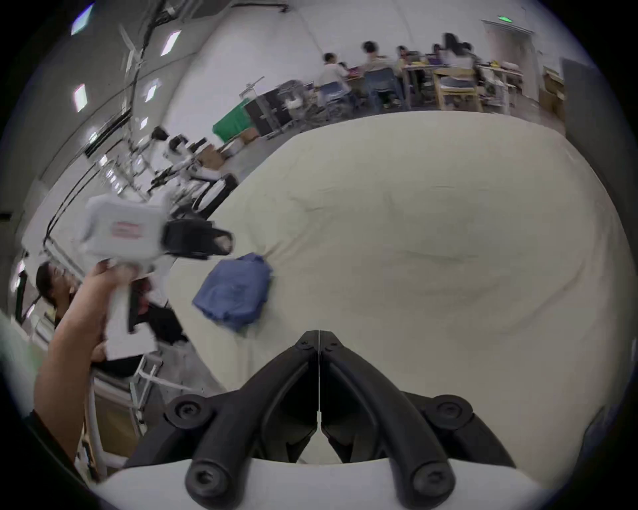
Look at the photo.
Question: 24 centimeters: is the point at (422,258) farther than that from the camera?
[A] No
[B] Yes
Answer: B

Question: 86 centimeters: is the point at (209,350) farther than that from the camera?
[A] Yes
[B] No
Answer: B

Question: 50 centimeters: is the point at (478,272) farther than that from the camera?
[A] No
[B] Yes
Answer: A

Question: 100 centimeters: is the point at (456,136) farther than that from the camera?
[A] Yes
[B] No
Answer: B

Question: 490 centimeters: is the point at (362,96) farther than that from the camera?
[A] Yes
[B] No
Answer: B

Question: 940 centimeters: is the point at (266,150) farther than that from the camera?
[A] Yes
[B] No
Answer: B

